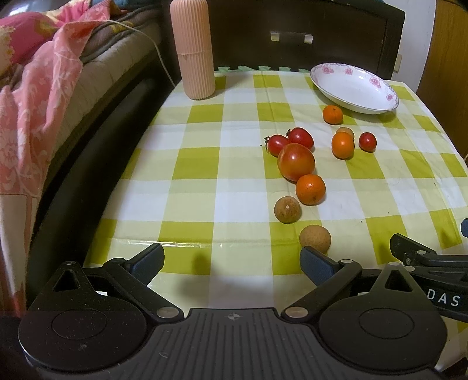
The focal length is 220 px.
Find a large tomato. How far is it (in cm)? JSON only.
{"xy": [296, 161], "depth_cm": 22.3}
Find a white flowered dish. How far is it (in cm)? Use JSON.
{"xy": [354, 89], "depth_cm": 36.5}
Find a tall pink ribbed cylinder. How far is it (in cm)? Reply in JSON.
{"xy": [189, 15], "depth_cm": 23.5}
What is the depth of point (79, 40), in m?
0.20
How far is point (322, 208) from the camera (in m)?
0.23
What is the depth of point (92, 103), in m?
0.23
